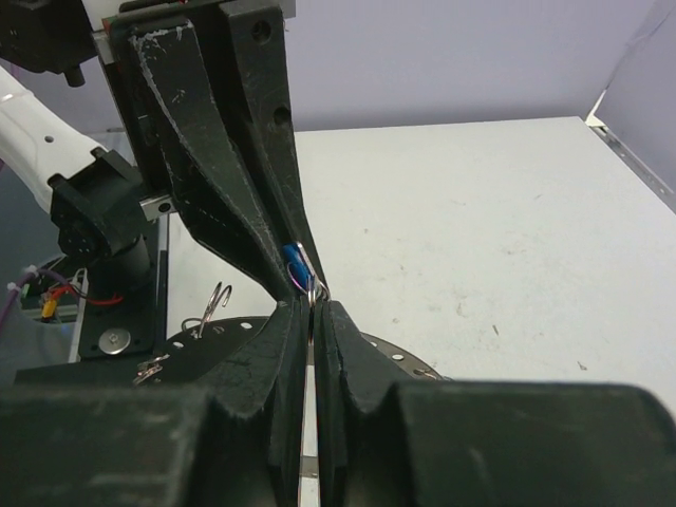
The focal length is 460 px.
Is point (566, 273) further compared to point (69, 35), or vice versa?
point (566, 273)

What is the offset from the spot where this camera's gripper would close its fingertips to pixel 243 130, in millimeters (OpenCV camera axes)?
(-28, -66, 29)

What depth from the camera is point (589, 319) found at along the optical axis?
52.7 cm

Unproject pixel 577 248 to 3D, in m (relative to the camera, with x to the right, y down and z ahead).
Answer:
(0.310, -0.006, 0.604)

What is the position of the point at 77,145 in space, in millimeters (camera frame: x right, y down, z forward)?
(-227, -94, 388)

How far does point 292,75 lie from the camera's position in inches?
26.57

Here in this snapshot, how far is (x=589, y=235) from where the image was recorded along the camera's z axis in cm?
62.3

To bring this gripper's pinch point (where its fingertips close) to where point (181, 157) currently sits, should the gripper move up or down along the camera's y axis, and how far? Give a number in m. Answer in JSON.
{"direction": "up", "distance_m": 0.057}

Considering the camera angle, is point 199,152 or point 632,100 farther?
point 632,100

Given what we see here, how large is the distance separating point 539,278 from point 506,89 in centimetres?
37.6

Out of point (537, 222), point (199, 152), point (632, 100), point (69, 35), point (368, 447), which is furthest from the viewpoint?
point (632, 100)

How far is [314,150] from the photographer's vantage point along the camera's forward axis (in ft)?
2.27

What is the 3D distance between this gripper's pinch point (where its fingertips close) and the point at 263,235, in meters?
0.04

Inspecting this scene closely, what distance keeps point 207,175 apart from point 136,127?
0.05 m

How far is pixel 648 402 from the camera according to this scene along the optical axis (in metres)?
0.04

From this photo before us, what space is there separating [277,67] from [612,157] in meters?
0.75

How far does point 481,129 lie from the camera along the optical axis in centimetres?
77.4

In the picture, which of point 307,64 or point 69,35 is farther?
point 307,64

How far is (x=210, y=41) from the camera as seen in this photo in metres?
0.17

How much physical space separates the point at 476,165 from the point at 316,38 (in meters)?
0.30

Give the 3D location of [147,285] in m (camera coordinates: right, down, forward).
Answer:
(-0.205, 0.035, 0.484)

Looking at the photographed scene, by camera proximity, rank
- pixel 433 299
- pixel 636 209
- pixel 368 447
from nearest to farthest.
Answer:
pixel 368 447, pixel 433 299, pixel 636 209

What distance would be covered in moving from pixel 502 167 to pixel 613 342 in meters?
0.31

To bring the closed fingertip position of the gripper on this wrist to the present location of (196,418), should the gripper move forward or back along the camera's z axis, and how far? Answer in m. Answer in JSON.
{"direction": "back", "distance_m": 0.112}

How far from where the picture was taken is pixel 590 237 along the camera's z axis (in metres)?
0.62

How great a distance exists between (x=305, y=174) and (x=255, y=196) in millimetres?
481

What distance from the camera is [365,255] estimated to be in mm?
559
